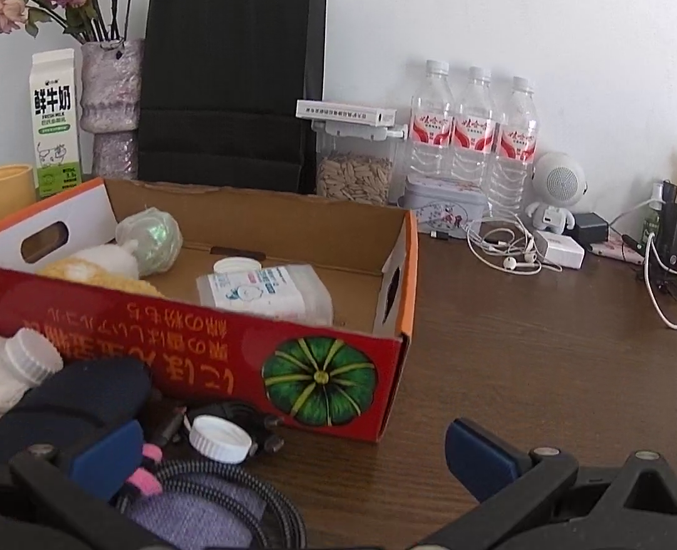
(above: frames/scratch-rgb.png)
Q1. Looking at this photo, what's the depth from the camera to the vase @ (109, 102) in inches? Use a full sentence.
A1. The range from the camera to the vase @ (109, 102) is 24.2 inches.

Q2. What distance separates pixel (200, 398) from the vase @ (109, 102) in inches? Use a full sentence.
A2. The Euclidean distance from pixel (200, 398) to the vase @ (109, 102) measures 22.1 inches.

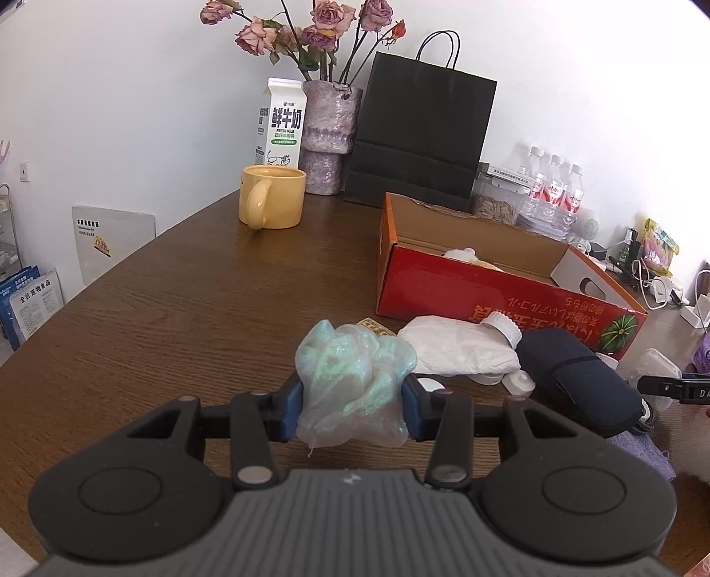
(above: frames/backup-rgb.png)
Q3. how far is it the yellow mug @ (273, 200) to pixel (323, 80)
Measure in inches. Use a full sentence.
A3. The yellow mug @ (273, 200) and pixel (323, 80) sit about 12.6 inches from each other.

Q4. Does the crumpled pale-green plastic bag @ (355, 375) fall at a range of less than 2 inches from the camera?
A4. no

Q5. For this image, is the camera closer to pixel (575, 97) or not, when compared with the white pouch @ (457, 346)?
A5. no

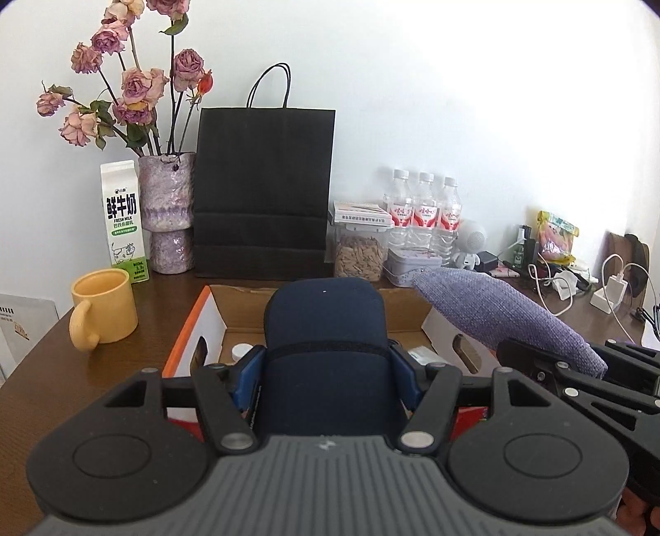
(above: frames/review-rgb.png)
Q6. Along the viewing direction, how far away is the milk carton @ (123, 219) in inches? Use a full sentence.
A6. The milk carton @ (123, 219) is at a depth of 18.5 inches.

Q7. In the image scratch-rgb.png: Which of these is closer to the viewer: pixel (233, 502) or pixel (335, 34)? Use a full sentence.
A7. Of pixel (335, 34) and pixel (233, 502), the one nearer the lens is pixel (233, 502).

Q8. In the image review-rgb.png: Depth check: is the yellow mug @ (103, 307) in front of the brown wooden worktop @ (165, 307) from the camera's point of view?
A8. yes

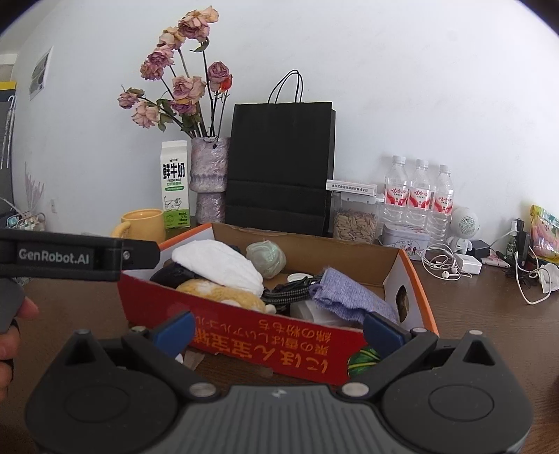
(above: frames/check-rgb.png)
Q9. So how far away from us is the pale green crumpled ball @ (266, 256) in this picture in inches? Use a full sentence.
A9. The pale green crumpled ball @ (266, 256) is at a depth of 15.1 inches.

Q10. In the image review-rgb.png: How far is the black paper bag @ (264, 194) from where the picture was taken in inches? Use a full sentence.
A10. From where the picture was taken, the black paper bag @ (264, 194) is about 21.4 inches away.

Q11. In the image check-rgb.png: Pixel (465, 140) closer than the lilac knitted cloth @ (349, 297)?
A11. no

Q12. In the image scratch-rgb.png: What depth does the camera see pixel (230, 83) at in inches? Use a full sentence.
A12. Seen from the camera, pixel (230, 83) lies at a depth of 23.3 inches.

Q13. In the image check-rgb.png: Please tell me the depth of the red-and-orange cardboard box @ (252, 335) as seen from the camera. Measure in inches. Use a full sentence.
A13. The z-distance from the camera to the red-and-orange cardboard box @ (252, 335) is 8.5 inches.

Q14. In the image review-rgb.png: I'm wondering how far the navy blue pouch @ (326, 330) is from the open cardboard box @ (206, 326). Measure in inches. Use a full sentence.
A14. Measured in 3D, the distance from the open cardboard box @ (206, 326) to the navy blue pouch @ (326, 330) is 9.6 inches.

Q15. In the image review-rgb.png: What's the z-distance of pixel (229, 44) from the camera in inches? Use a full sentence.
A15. Measured from the camera, pixel (229, 44) is 20.0 inches away.

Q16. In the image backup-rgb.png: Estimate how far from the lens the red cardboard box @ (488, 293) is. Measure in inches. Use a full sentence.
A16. From the lens, the red cardboard box @ (488, 293) is about 11.1 inches away.

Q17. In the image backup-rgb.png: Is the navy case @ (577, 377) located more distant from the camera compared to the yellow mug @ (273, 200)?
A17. no

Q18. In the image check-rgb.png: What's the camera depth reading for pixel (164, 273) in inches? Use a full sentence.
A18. From the lens, pixel (164, 273) is about 10.8 inches away.

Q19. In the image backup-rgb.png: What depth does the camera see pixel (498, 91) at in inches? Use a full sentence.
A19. The distance between the lens and pixel (498, 91) is 24.3 inches.

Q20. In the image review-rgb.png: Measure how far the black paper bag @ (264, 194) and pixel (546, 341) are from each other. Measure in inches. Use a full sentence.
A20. From the black paper bag @ (264, 194) to pixel (546, 341) it is 19.9 inches.

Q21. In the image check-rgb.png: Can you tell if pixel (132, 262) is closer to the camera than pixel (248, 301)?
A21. yes

